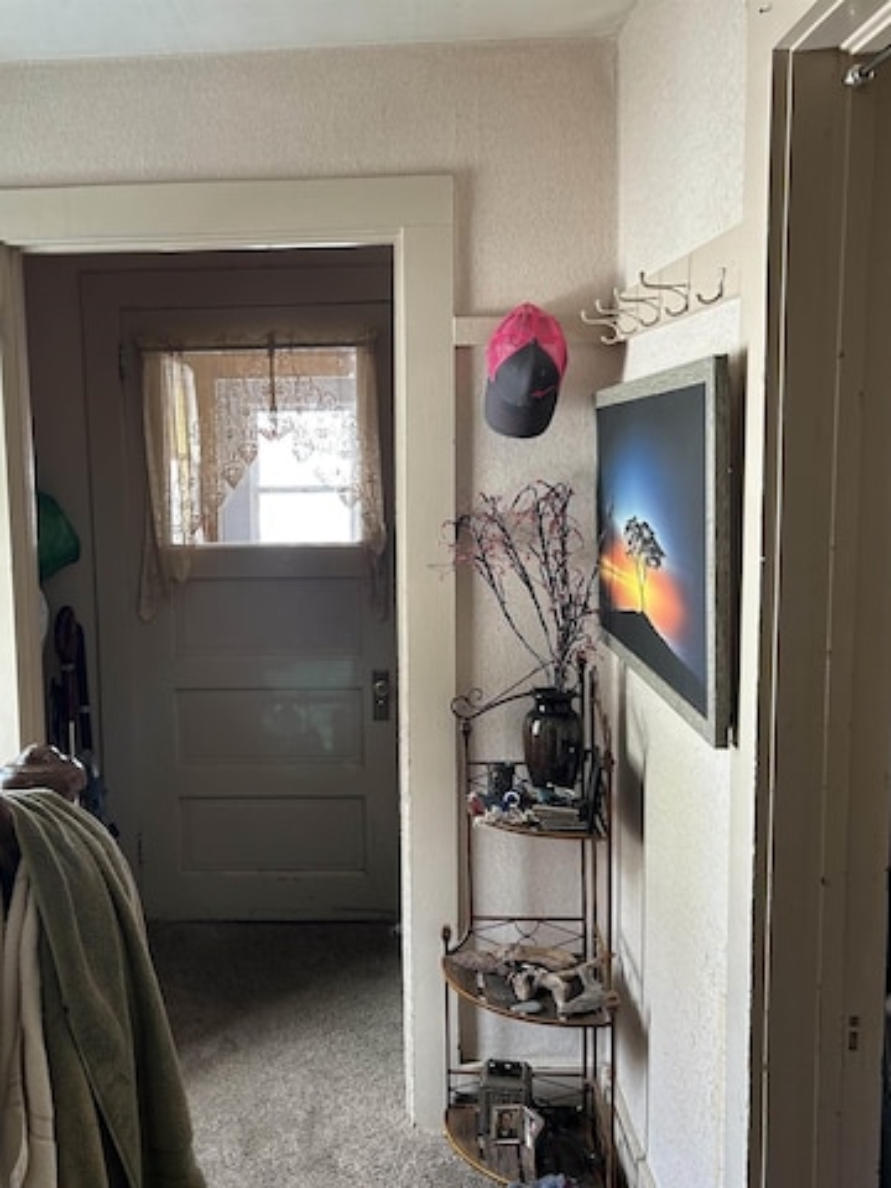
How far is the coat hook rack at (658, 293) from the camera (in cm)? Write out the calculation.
Endpoints: (582, 323), (736, 259)
Real size ≈ 28.8 cm
Size in the image = sqrt((736 - 582)^2 + (323 - 259)^2) = 167 px
Focal length ≈ 1050 px
Depth = focal length * real size / size in the image = 1050 * 28.8 / 167 = 181.1 cm
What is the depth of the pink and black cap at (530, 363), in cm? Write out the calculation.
Endpoints: (528, 302), (523, 440)
Real size ≈ 27.6 cm
Size in the image = sqrt((528 - 523)^2 + (440 - 302)^2) = 138 px
Depth = focal length * real size / size in the image = 1050 * 27.6 / 138 = 210.0 cm
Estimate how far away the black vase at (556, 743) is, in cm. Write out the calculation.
Endpoints: (552, 688), (552, 787)
Real size ≈ 21.3 cm
Size in the image = 787 - 688 = 99 px
Depth = focal length * real size / size in the image = 1050 * 21.3 / 99 = 225.9 cm
